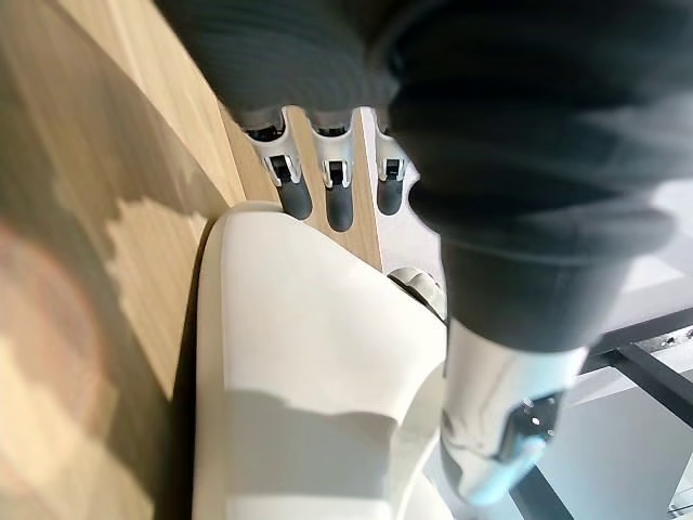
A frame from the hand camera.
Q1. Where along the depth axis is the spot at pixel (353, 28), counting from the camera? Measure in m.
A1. 0.037

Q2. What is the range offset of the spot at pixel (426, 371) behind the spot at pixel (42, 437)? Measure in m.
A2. 0.055

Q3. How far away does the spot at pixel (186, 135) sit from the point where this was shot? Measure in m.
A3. 0.100

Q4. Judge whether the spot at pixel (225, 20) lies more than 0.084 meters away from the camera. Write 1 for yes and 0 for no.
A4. 0

